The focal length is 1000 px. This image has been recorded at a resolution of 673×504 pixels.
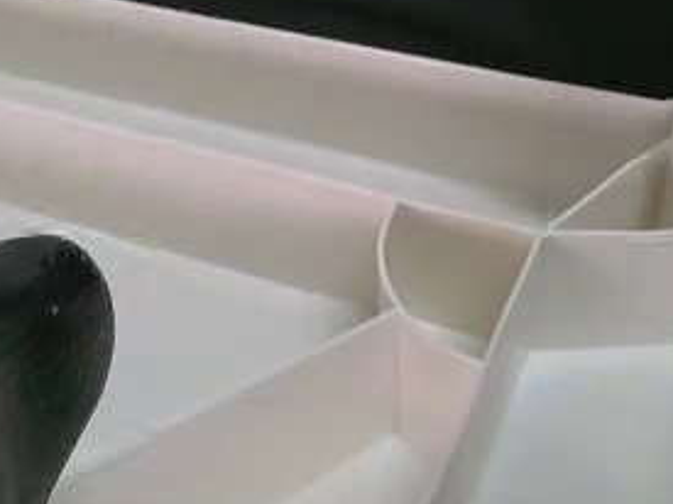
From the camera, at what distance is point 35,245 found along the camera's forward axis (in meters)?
0.094

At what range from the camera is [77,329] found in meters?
0.093

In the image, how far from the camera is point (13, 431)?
3.08 inches

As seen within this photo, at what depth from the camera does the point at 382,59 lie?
0.823 ft
